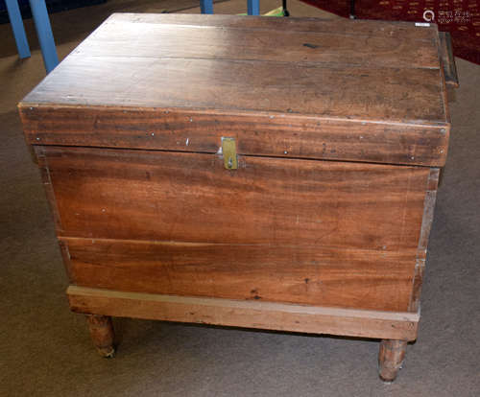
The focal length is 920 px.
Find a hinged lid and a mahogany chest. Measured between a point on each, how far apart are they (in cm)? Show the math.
Hinged lid: at (250, 88), depth ≈ 203.4 cm
Mahogany chest: at (246, 172), depth ≈ 200.1 cm
Difference in the image plane ≈ 18.5 cm
Depth difference = 203.4 − 200.1 = 3.3 cm
Straight-line distance = √(difference in the image plane² + depth difference²) = √(18.5² + 3.3²) = 18.8 cm
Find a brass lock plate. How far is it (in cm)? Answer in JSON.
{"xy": [229, 153], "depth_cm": 196.9}
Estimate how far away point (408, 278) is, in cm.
206.4
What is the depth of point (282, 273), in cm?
212.3
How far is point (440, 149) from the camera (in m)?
1.881
